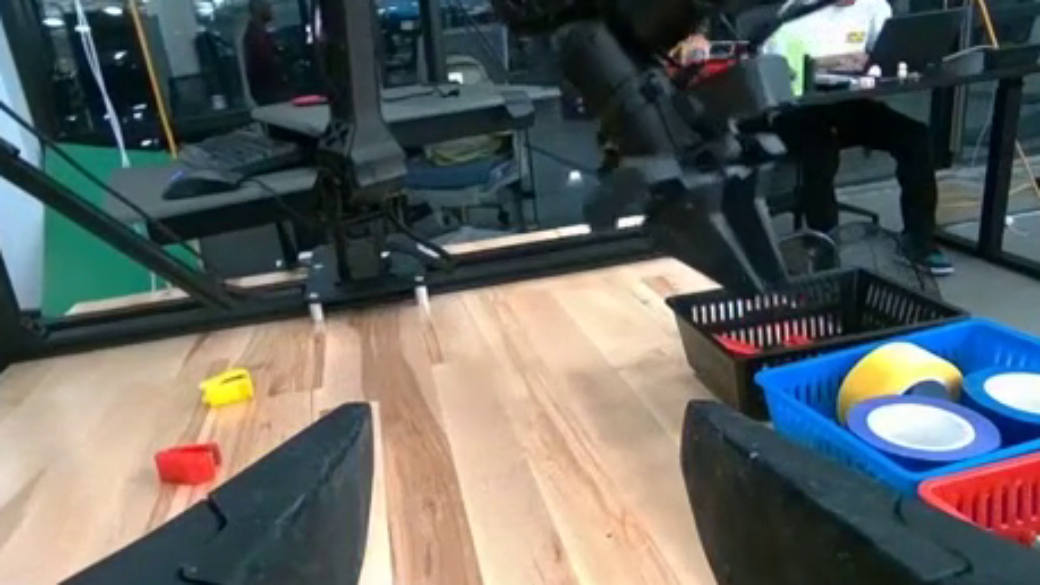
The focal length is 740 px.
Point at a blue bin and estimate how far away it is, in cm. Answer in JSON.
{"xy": [977, 345], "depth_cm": 41.8}
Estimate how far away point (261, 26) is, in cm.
304.7
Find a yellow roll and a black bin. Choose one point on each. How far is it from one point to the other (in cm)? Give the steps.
Yellow roll: pixel (900, 368), depth ≈ 38.0 cm
Black bin: pixel (846, 307), depth ≈ 53.7 cm
Offset in the image plane ≈ 6.1 cm
Depth offset = 53.7 − 38.0 = 15.7 cm
Total distance = √(offset in the image plane² + depth offset²) = √(6.1² + 15.7²) = 16.8 cm
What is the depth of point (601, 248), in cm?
79.8
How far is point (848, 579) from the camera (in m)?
0.068
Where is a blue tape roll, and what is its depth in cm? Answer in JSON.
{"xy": [925, 429], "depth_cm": 33.8}
